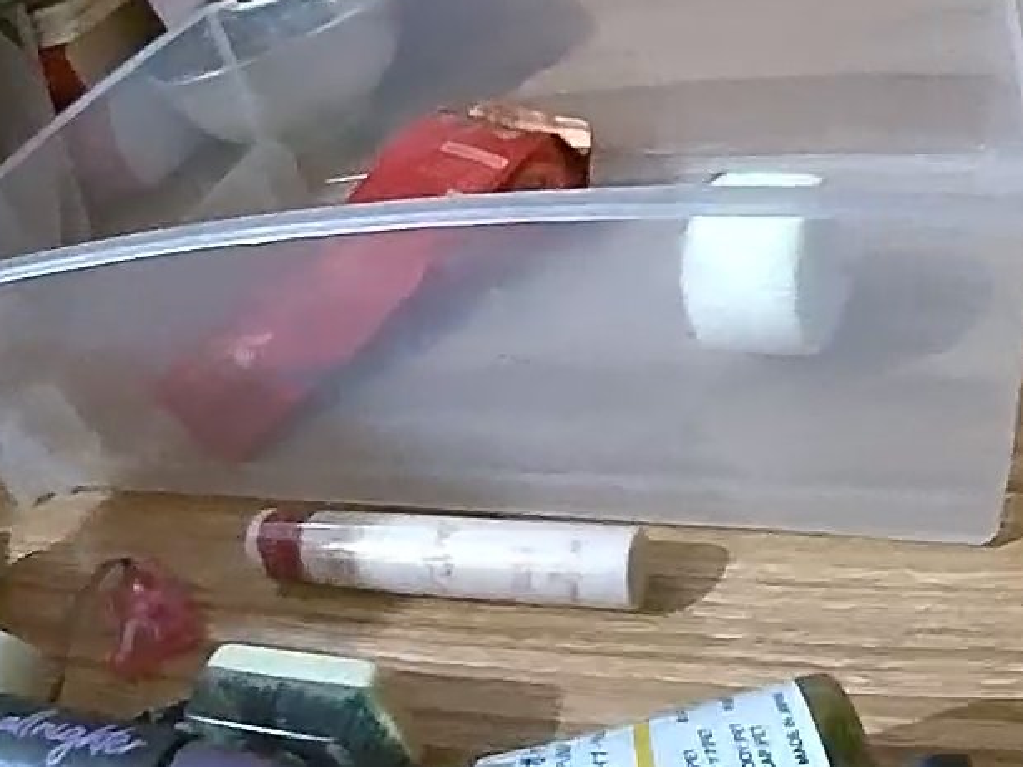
- Sliding the white tape roll at (751, 276) toward the white lip balm stick at (454, 558)? Push it right or left, as the camera sees it? Answer in JSON.
- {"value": "left"}
- If the white tape roll at (751, 276) swapped spots with whatever lies at the centre of the frame, would the white tape roll at (751, 276) head right or left? Answer in JSON.
- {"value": "left"}
- If this photo were flipped top-to-bottom, on which side would the red packet at (342, 286) appear, left or right? Answer in JSON.
- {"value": "left"}
- Sliding the camera sideways to centre the red packet at (342, 286), which way should it move, right or left? Answer in JSON.
- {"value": "left"}
